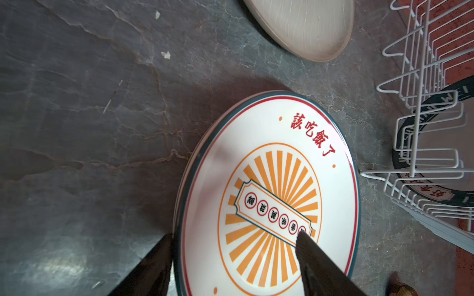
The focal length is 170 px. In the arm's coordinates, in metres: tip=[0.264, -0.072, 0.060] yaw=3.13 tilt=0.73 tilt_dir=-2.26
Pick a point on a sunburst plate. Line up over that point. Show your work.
Sunburst plate: pixel (269, 195)
Where the gripper would land: (215, 224)
Offset right in the image ≈ 0.056 m
Offset up in the image ≈ 0.013 m
Image right, in the arm's axes = (cos(yaw), sin(yaw)) = (cos(3.13), sin(3.13)) = (-1.000, 0.012)
Image up, in the arm's axes = (-sin(yaw), cos(yaw)) = (-0.012, -1.000)
Move = offset right × image right + offset up × image up = 0.056 × (-1.000, 0.012) + 0.013 × (-0.012, -1.000) = (-0.056, -0.012) m
Goal = tip + move = (0.264, -0.072) + (-0.056, -0.012) = (0.208, -0.084) m
Length of the move = √((-0.056)² + (-0.012)²) = 0.057 m
Lined up already (within 0.02 m)? 0.057 ≥ 0.02, so no
